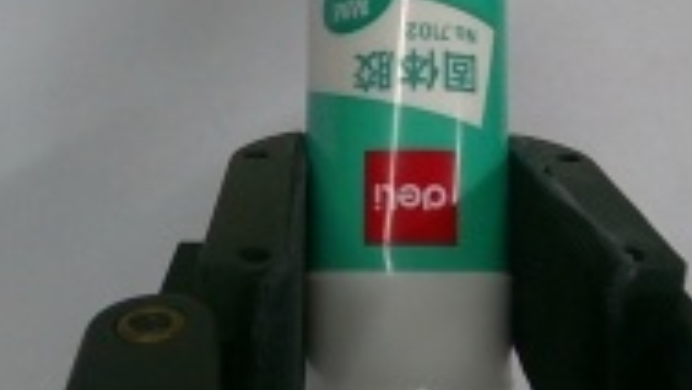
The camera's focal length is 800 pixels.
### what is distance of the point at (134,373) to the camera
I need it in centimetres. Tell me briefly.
About 6.6 centimetres.

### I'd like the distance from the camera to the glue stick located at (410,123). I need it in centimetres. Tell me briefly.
Estimated at 8.7 centimetres.

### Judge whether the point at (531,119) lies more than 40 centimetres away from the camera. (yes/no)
No.

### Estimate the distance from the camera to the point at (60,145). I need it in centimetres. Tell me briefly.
Maybe 16.5 centimetres.

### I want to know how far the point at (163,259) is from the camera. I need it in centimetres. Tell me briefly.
Roughly 16.7 centimetres.

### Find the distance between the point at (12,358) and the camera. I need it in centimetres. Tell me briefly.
Close to 15.8 centimetres.

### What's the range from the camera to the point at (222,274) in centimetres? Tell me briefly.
About 7.7 centimetres from the camera.

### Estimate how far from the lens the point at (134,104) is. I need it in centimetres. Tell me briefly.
Maybe 17.0 centimetres.

